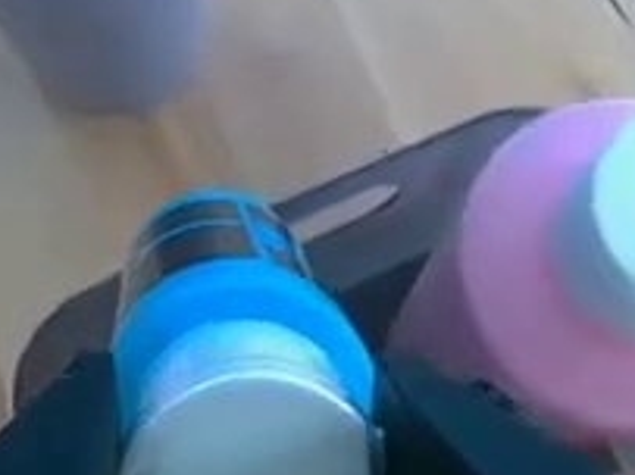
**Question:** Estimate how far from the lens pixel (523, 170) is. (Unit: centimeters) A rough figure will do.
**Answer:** around 15 centimeters

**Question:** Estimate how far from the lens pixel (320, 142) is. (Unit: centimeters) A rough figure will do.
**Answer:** around 30 centimeters

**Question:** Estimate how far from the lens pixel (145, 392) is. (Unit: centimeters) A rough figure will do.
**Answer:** around 10 centimeters

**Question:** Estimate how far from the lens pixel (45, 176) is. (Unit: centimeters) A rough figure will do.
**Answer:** around 30 centimeters

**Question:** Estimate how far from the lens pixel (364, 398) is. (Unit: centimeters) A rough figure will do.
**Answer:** around 10 centimeters

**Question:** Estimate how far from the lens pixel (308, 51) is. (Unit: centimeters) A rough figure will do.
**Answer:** around 31 centimeters

